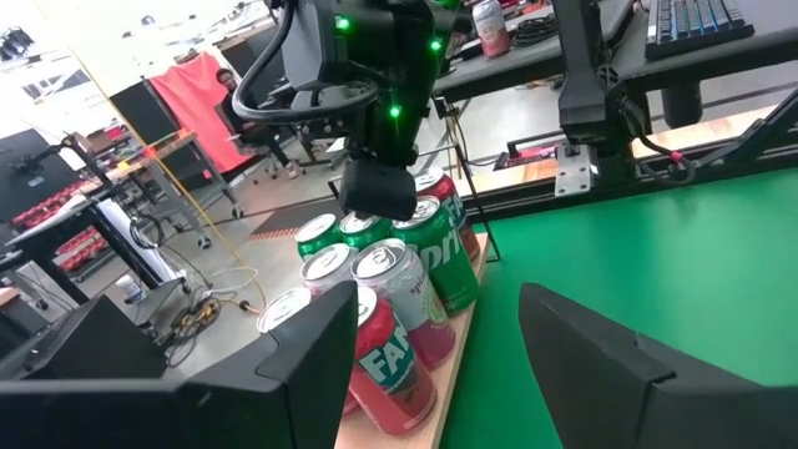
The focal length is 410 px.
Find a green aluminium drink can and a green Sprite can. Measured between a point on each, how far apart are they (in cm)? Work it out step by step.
Green aluminium drink can: pixel (428, 232), depth ≈ 39.3 cm
Green Sprite can: pixel (317, 236), depth ≈ 46.6 cm
Offset in the image plane ≈ 12.3 cm
Depth offset = 46.6 - 39.3 = 7.3 cm
Straight-line distance = √(offset in the image plane² + depth offset²) = √(12.3² + 7.3²) = 14.3 cm
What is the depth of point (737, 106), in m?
1.992
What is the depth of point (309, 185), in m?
4.128
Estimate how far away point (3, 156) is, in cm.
240.2
